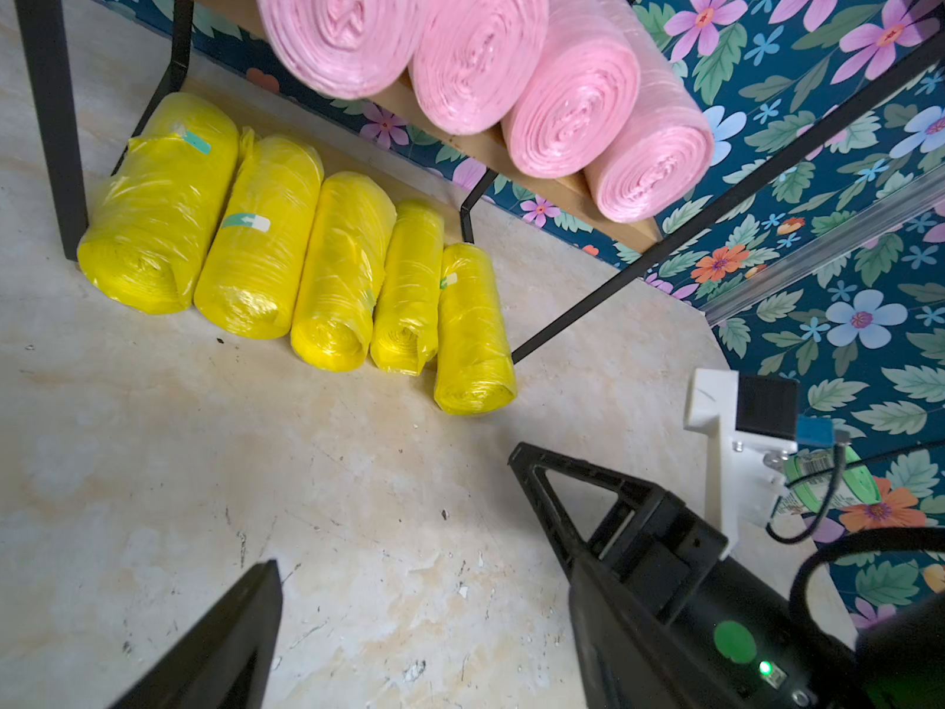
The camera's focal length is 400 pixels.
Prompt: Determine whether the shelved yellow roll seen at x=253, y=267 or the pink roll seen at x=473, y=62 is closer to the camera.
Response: The pink roll.

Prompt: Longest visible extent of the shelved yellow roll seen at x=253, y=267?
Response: 5 in.

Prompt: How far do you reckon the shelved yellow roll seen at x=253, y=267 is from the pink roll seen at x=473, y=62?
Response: 6 in.

